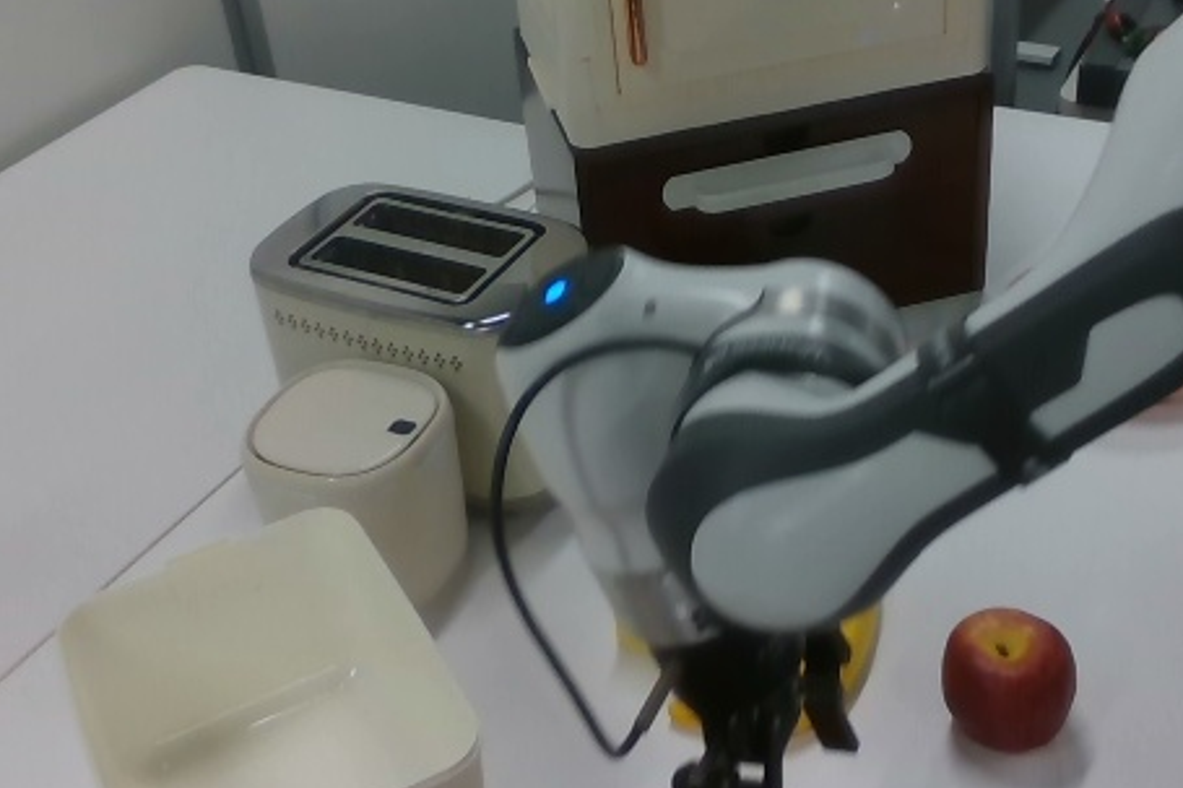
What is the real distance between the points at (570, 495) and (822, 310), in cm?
14.4
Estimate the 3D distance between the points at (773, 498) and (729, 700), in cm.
21.7
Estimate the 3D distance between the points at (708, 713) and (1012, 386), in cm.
29.1
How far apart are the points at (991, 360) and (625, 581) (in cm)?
24.0
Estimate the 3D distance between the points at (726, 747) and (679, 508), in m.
0.223
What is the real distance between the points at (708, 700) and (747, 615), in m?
0.175
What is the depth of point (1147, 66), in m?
0.597
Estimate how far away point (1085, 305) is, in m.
0.553
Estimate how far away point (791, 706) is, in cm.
82.0
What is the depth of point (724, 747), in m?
0.777
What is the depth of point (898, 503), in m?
0.587
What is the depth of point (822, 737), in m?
0.884
